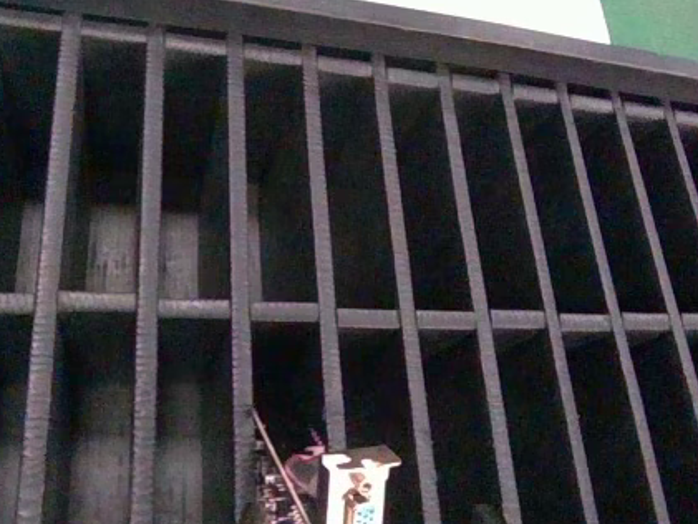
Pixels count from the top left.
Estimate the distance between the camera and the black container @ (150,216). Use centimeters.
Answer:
29.0 cm
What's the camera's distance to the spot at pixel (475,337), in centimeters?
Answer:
32.2 cm
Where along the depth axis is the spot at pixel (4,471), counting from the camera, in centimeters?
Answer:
33.2 cm
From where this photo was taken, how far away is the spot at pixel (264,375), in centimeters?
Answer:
33.7 cm
